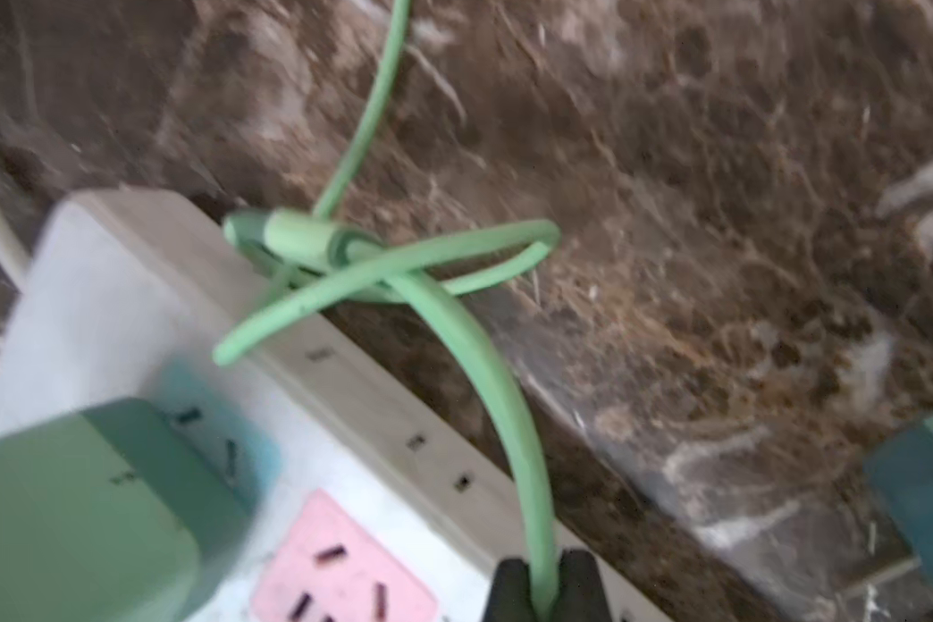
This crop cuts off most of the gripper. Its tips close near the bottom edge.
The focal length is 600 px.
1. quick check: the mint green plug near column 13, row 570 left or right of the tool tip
Easy: left.
